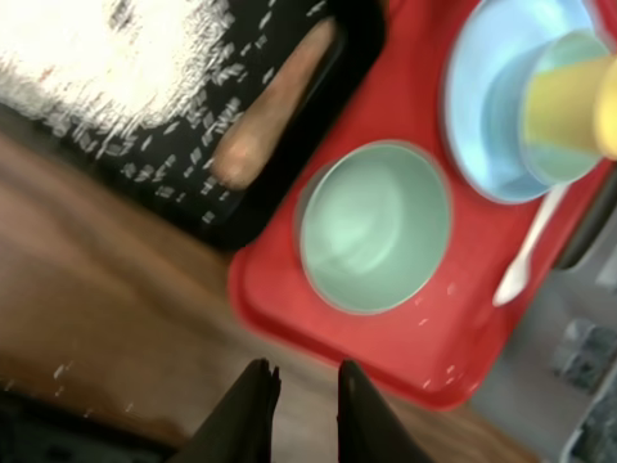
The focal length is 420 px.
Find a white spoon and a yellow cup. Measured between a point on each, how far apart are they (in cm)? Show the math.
White spoon: at (517, 275), depth ≈ 41.1 cm
Yellow cup: at (599, 98), depth ≈ 27.6 cm
Offset across the image ≈ 13.3 cm
Depth offset = 41.1 − 27.6 = 13.5 cm
Straight-line distance = √(offset across the image² + depth offset²) = √(13.3² + 13.5²) = 19.0 cm
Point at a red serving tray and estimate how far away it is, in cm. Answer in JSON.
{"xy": [426, 347], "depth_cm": 39.3}
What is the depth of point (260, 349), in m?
0.324
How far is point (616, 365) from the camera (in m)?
0.357
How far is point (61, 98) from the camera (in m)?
0.229
